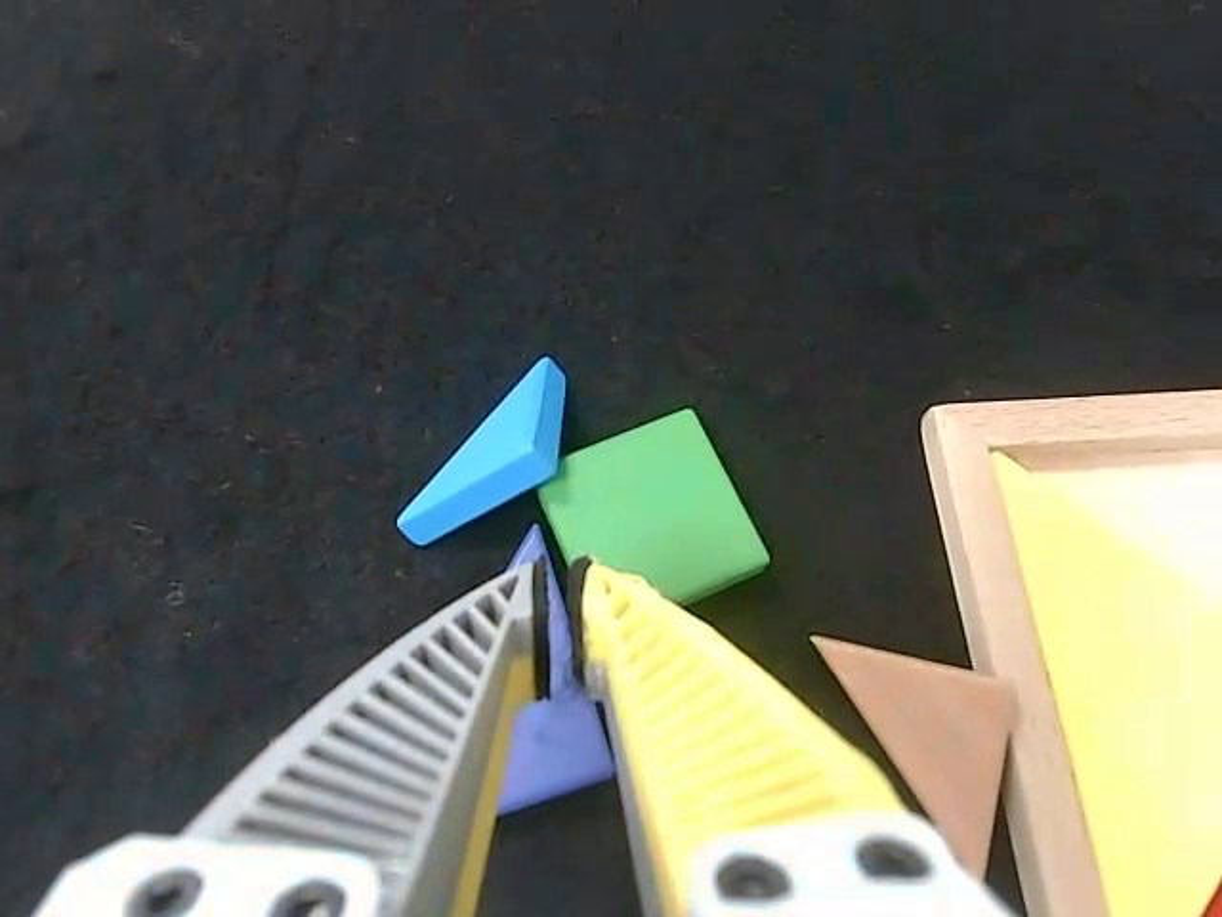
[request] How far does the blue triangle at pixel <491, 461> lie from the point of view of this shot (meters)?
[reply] I'd say 0.164 m.
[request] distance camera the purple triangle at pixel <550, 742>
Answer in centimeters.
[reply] Looks like 14.9 cm.
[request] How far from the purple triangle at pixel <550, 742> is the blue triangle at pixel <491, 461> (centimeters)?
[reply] Straight line: 5.1 cm.
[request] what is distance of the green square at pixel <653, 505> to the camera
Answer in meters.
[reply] Somewhere near 0.167 m.
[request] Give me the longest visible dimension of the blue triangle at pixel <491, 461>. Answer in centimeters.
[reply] I make the blue triangle at pixel <491, 461> about 3.9 cm.
